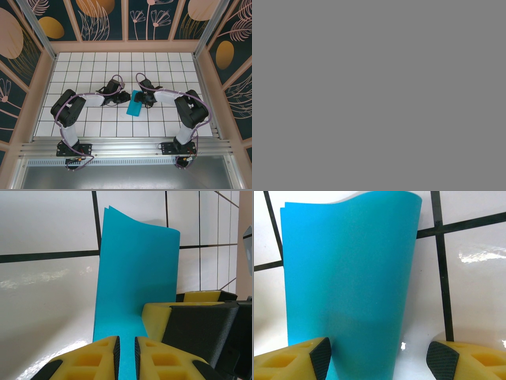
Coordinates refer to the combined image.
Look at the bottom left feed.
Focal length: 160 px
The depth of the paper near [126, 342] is 5.5 in.
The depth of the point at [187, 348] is 3.9 in.
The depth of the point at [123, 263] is 5.3 in.
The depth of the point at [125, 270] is 5.3 in.
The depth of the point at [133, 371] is 5.8 in.
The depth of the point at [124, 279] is 5.3 in.
